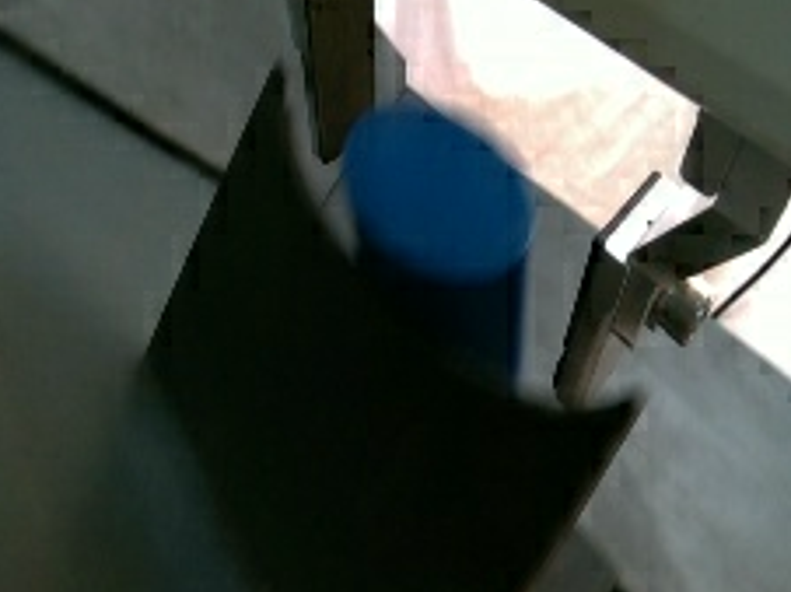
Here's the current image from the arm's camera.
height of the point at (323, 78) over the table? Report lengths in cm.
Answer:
Its height is 7.9 cm.
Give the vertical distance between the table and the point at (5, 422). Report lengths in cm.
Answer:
Its height is 0.0 cm.
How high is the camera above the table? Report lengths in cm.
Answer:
It's 7.5 cm up.
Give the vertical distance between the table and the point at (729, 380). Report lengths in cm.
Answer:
Its height is 11.8 cm.
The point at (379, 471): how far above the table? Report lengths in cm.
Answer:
Its height is 3.5 cm.
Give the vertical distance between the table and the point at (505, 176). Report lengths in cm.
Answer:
It's 8.8 cm up.
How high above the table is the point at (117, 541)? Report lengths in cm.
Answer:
Its height is 0.0 cm.
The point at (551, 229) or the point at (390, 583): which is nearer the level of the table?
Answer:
The point at (390, 583) is lower.
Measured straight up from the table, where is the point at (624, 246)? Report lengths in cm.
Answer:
Its height is 9.1 cm.
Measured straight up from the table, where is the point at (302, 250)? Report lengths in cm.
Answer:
It's 5.0 cm up.
